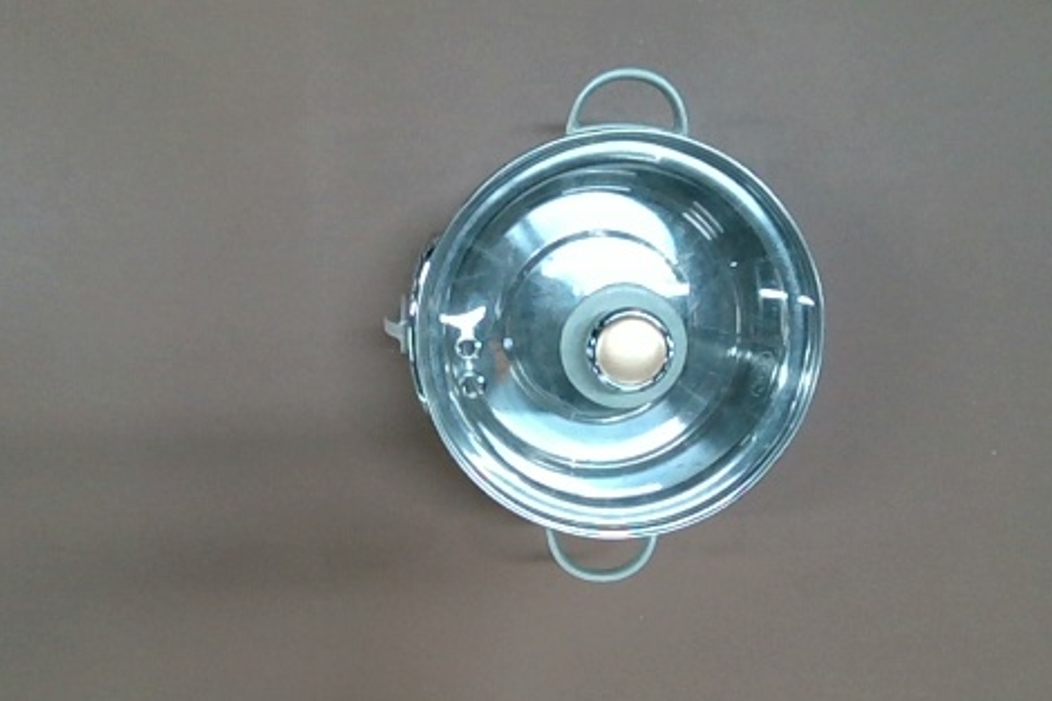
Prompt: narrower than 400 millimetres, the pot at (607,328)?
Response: Yep.

